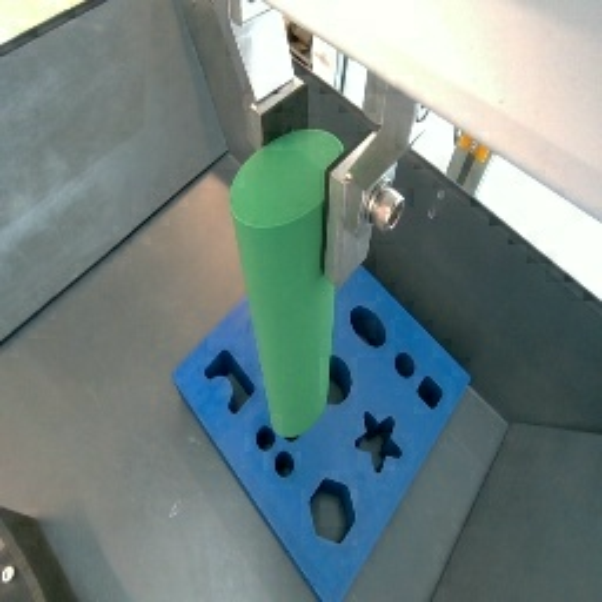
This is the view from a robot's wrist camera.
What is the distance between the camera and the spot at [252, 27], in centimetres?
11.5 cm
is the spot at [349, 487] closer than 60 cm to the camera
yep
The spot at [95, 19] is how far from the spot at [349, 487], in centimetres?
53.2 cm
